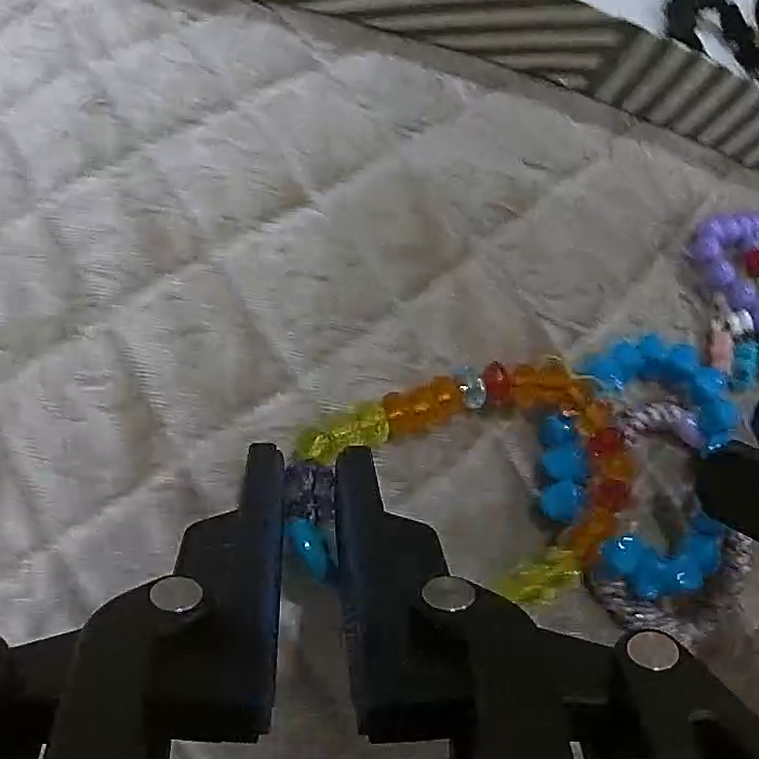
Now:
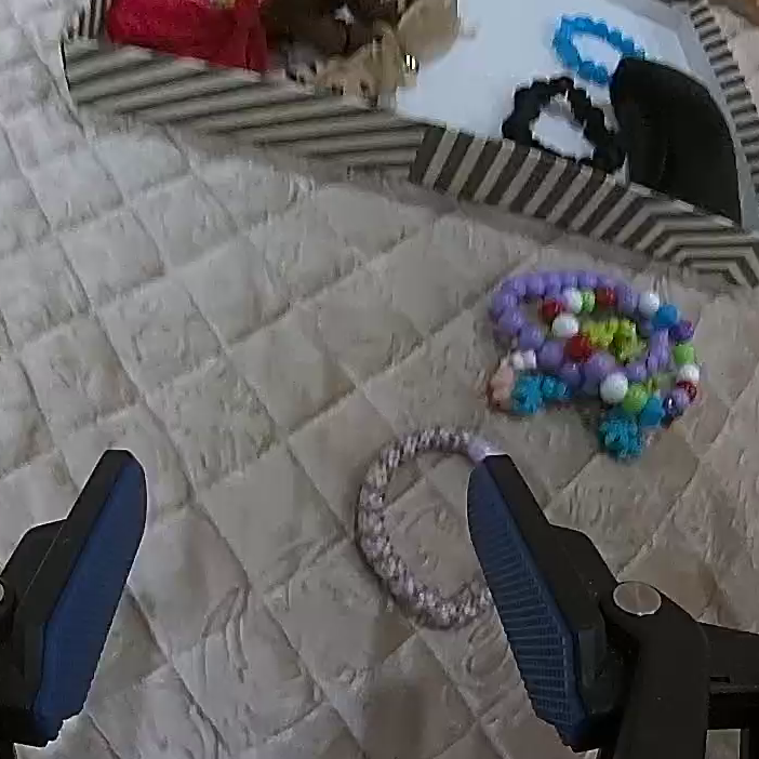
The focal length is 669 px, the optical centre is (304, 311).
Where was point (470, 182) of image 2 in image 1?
[655, 97]
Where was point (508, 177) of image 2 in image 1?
[698, 95]
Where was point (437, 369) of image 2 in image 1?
[645, 330]
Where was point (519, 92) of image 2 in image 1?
[671, 1]
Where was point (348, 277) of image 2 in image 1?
[536, 210]
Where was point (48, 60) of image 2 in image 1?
out of view
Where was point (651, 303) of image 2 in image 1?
out of view
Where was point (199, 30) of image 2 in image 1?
out of view
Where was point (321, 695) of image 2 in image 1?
hidden
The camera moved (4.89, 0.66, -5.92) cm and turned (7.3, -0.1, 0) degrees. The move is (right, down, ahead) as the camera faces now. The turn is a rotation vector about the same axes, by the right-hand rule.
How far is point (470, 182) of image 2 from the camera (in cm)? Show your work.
Match in image 1: (655, 97)
Lens distortion: too large to triangulate
Estimated depth ≈ 25.5 cm
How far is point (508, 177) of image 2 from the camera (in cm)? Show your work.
Match in image 1: (698, 95)
Lens distortion: too large to triangulate
Estimated depth ≈ 24.8 cm
